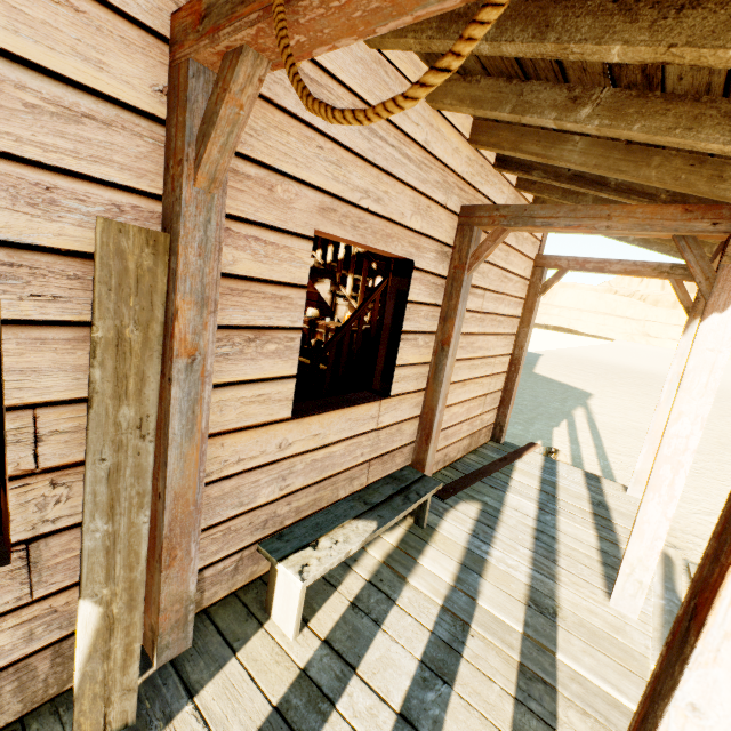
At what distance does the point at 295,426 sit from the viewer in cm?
233

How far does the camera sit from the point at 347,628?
216cm

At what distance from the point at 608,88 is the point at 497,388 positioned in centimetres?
392

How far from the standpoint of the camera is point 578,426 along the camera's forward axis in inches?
346

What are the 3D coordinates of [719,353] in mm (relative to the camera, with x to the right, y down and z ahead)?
(2161, -73, 2234)

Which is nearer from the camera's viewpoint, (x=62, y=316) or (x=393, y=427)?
(x=62, y=316)

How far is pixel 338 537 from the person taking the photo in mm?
2262

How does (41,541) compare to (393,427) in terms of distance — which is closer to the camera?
(41,541)

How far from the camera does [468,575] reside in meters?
2.75

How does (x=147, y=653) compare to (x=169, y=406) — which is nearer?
(x=169, y=406)

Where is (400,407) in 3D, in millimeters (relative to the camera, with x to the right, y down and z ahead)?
(314, 376, 3293)

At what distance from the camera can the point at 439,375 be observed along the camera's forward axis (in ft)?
11.4

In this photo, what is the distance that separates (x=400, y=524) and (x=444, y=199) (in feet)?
9.16

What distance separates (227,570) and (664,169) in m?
3.64

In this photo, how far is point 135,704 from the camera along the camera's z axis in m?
1.56

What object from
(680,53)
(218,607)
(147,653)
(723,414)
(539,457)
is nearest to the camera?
(680,53)

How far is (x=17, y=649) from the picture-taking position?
1.46m

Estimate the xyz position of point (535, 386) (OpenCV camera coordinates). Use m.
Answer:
(5.99, 0.75, 12.90)

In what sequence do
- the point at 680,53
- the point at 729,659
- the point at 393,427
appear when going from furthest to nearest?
the point at 393,427 > the point at 680,53 > the point at 729,659

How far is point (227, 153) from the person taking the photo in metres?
1.34

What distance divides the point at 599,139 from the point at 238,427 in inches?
117

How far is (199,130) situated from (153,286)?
588 mm

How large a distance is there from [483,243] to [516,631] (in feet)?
9.41
